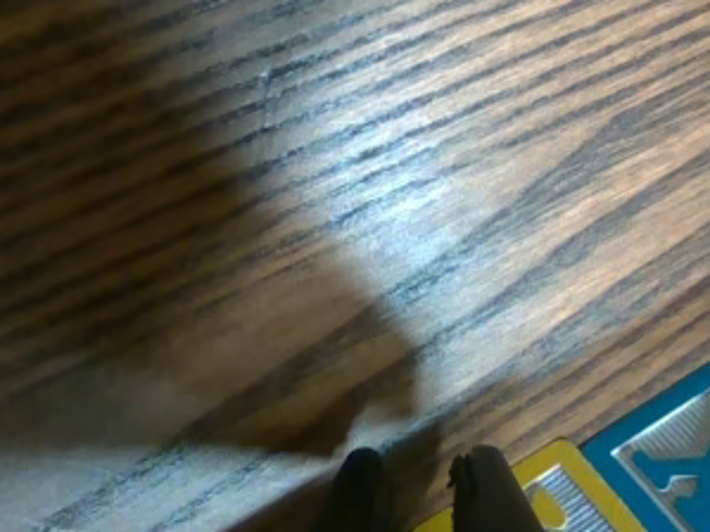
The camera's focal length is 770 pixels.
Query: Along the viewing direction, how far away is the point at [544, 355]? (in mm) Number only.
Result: 108
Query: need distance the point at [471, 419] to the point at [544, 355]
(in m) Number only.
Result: 0.014
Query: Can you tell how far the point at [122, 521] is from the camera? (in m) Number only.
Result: 0.097
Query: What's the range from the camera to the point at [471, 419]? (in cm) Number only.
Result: 10.9
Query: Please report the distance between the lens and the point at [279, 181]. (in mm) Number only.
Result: 81
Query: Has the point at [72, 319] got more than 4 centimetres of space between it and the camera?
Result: yep
